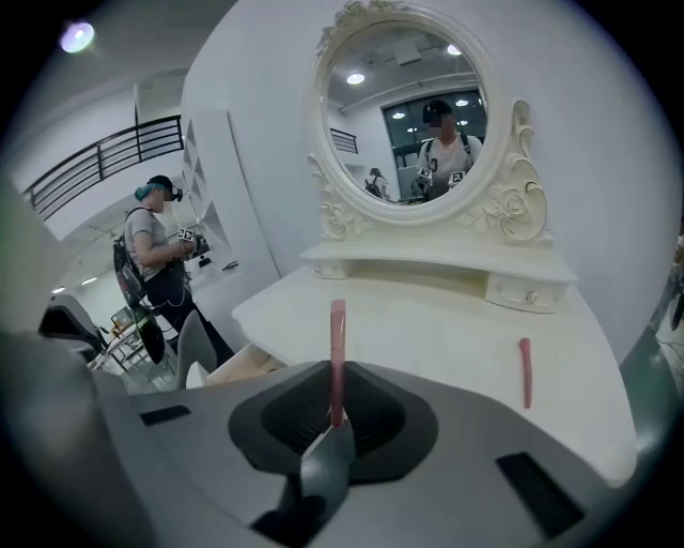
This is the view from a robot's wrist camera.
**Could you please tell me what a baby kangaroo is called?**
A joey.

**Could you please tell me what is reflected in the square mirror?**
The mirror is actually oval, and it reflects a person in a dark cap along with part of the room.

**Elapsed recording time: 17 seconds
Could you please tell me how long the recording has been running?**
The recording has been running for 17 seconds.

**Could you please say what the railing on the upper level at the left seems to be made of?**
The railing seems to be made of dark-painted metal.

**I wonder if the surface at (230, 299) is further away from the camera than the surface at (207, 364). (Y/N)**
Y

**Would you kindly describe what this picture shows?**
A gripper holds a slim pink object above a cream dressing table with an ornate mirror, while a similar object lies on the tabletop and a person wearing a cap and backpack stands to the left.

